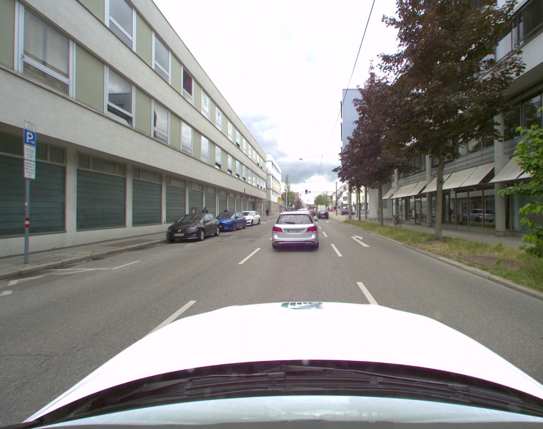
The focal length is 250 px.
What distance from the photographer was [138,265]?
7839mm

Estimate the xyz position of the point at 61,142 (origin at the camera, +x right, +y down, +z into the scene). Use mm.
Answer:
(-7736, -2682, 10311)

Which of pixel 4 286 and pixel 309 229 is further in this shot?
pixel 309 229

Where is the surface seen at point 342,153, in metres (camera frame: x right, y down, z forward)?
(8.33, -6.96, 28.24)

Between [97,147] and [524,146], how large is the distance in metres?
14.2

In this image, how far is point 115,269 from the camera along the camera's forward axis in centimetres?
755

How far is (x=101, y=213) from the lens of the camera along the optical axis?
1317 centimetres

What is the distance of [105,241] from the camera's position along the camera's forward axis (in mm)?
13143

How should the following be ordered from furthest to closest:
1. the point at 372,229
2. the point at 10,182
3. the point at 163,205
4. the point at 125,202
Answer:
the point at 163,205
the point at 372,229
the point at 125,202
the point at 10,182

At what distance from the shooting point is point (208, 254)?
9215mm

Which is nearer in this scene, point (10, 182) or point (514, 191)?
point (514, 191)

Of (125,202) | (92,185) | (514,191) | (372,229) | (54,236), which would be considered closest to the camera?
(514,191)

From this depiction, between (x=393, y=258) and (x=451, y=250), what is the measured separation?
2.34 meters

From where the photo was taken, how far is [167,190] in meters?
18.8

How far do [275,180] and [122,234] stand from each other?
58.5 metres

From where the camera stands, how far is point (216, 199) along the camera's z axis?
2810cm

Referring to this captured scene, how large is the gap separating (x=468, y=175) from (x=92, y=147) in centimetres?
1941

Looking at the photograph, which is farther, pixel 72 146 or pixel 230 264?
pixel 72 146

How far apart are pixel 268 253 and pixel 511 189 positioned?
6867 mm

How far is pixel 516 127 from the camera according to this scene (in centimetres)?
414

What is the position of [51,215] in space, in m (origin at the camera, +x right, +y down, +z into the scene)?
(-8.49, 0.03, 10.90)

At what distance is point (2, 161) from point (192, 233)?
673 centimetres

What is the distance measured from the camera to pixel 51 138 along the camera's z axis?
986 cm
